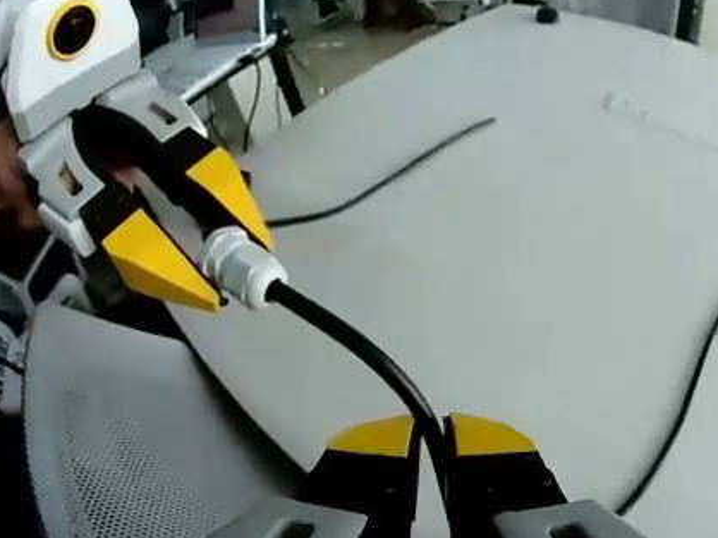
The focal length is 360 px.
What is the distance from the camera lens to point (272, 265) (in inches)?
4.33

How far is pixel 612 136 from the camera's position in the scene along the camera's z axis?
0.358 metres

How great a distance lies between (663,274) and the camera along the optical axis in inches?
9.28

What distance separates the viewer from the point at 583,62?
504 millimetres

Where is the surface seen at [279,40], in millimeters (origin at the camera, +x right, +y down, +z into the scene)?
(-141, -352, 483)

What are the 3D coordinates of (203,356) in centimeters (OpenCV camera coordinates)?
(-15.1, 8.5, 32.2)

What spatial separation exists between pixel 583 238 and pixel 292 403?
0.947 feet

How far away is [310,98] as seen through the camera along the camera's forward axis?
2.296 meters

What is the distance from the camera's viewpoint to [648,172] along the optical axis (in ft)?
1.006

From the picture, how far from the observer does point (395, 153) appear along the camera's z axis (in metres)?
0.435

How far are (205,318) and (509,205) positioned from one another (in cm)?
32.9

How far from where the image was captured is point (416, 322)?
286 mm

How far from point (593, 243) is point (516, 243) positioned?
0.244ft

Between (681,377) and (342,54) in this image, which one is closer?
(681,377)

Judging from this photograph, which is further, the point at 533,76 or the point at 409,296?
the point at 533,76

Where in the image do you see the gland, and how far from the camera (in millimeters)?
(246, 274), 107 millimeters

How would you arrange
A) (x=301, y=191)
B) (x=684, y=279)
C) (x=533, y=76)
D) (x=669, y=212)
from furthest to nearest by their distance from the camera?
(x=533, y=76) → (x=301, y=191) → (x=669, y=212) → (x=684, y=279)

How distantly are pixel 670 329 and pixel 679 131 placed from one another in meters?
0.337

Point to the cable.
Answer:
[366, 354]
